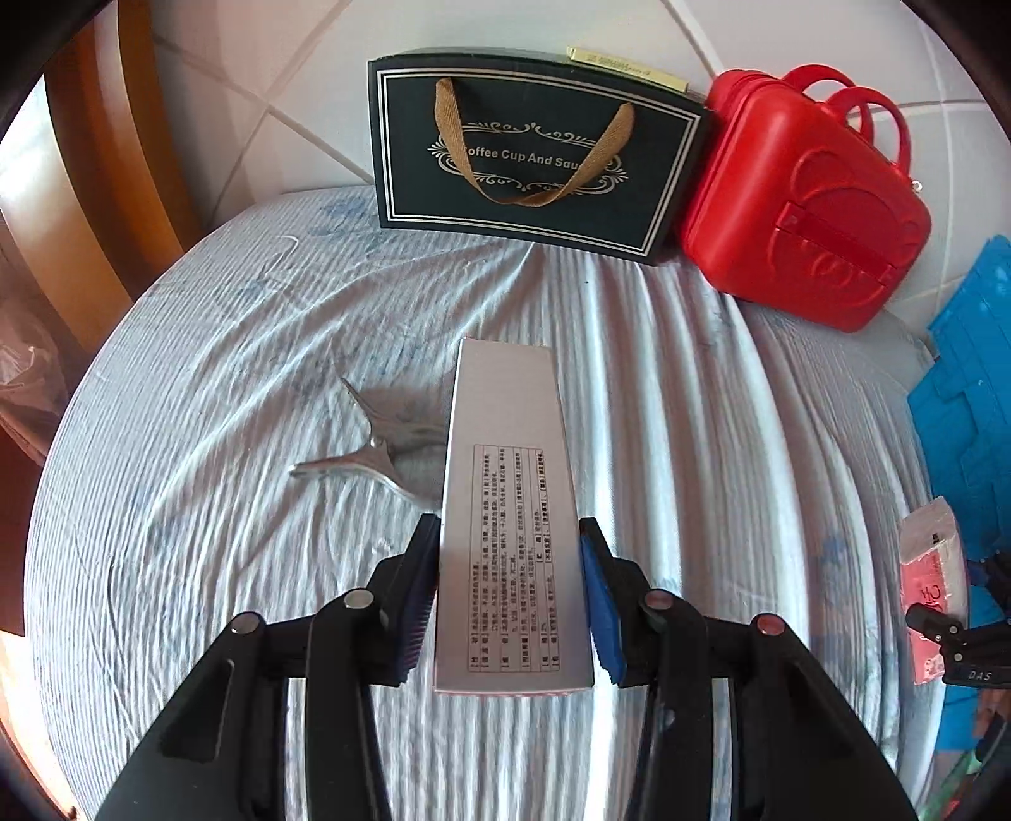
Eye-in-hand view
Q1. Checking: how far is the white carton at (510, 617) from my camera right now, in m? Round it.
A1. 0.08 m

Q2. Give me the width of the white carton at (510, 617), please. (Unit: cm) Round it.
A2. 4 cm

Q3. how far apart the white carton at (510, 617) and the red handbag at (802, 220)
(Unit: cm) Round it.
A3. 37 cm

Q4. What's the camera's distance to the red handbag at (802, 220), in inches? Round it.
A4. 9 in

